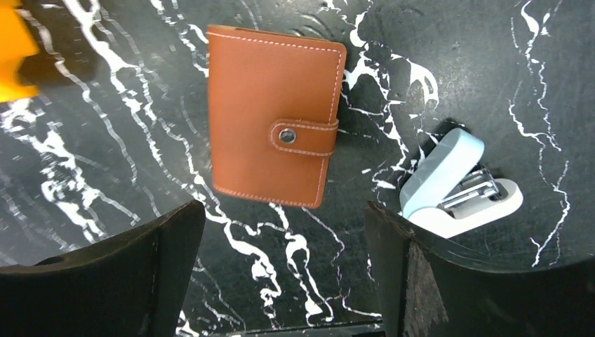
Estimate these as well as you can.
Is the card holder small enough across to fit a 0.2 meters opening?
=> Yes
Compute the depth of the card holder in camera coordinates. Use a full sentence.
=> The camera is separated from the card holder by 0.177 meters.
